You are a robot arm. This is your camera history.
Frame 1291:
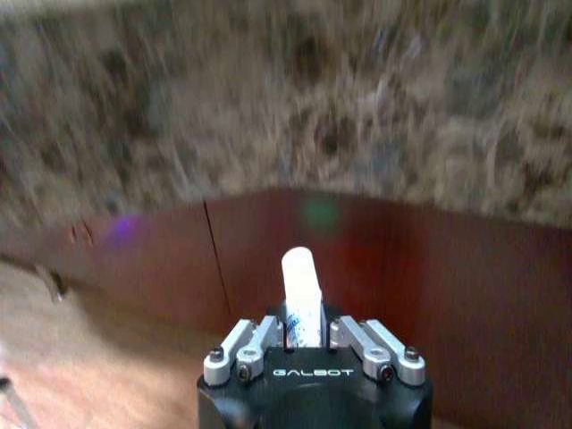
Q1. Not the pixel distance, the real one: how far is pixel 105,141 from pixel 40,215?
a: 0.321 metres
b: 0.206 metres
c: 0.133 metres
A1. c

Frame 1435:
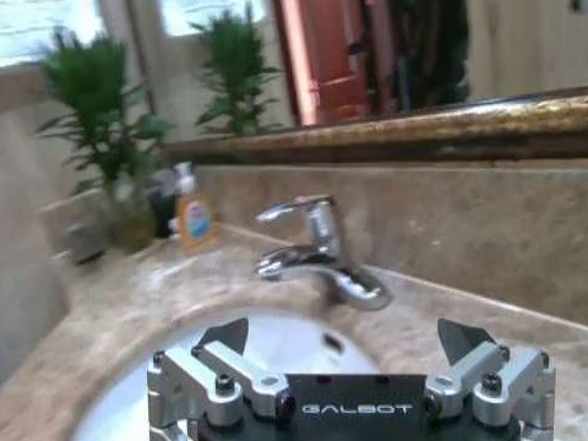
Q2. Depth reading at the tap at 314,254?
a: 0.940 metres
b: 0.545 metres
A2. b

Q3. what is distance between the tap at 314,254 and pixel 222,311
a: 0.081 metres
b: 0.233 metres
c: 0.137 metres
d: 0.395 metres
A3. b

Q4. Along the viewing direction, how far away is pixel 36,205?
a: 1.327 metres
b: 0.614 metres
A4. a

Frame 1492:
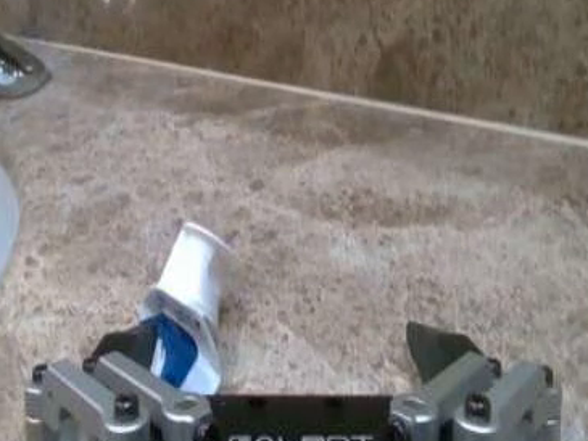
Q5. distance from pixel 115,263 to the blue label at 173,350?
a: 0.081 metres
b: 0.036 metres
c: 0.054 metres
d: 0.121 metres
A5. a

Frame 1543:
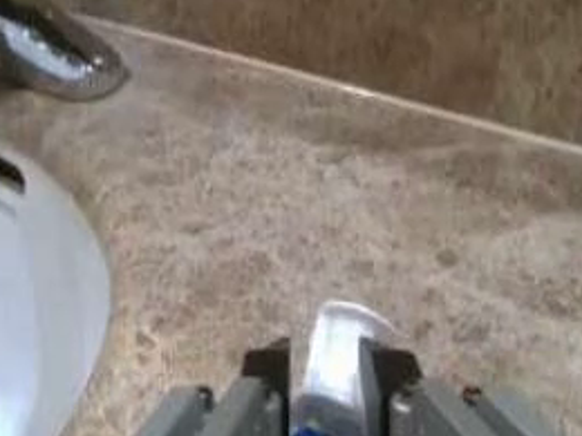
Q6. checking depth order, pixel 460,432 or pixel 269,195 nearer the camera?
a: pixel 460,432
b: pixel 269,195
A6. a

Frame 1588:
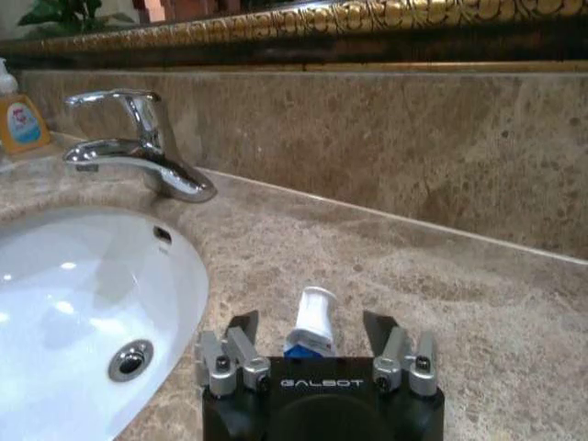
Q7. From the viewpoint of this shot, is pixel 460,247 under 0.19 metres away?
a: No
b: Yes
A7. a

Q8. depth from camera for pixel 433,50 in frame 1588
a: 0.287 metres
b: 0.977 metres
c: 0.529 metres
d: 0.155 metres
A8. a

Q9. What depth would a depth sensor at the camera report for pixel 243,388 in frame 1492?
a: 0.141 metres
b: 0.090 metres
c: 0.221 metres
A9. c

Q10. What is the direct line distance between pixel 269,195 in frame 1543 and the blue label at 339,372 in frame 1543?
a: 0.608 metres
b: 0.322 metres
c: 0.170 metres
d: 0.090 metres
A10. c

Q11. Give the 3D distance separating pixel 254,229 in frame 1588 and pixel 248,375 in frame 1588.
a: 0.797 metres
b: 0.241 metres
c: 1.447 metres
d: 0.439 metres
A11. b

